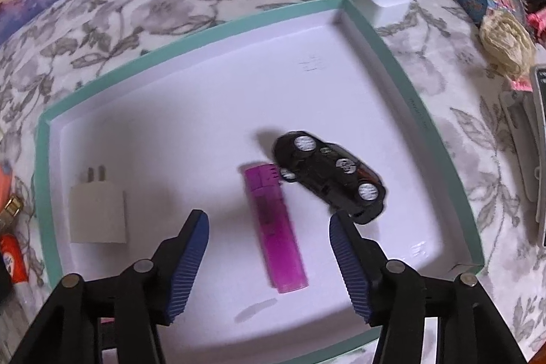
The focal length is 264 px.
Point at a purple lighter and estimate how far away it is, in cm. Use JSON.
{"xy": [274, 229], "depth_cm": 15.3}
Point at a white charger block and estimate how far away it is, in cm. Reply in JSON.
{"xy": [98, 218], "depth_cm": 14.3}
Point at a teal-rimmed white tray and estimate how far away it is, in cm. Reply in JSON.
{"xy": [411, 97], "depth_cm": 16.2}
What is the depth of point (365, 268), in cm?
7.5
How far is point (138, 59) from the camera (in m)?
0.180
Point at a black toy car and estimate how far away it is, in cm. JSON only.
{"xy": [329, 176], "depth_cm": 13.9}
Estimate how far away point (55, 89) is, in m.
0.217
